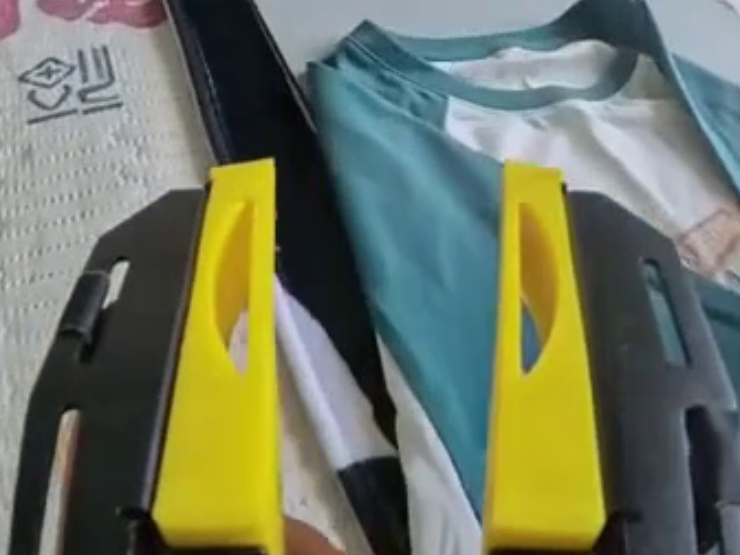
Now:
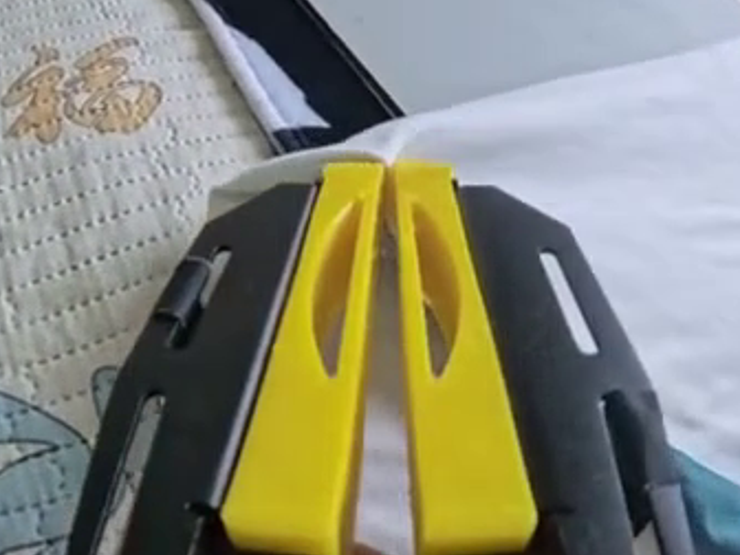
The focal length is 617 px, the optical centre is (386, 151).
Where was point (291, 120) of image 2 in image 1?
[357, 446]
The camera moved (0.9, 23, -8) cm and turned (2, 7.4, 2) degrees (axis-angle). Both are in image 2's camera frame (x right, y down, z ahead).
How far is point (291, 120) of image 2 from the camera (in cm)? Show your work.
In image 1: (357, 446)
Lens distortion: too large to triangulate
Depth ≈ 44.5 cm
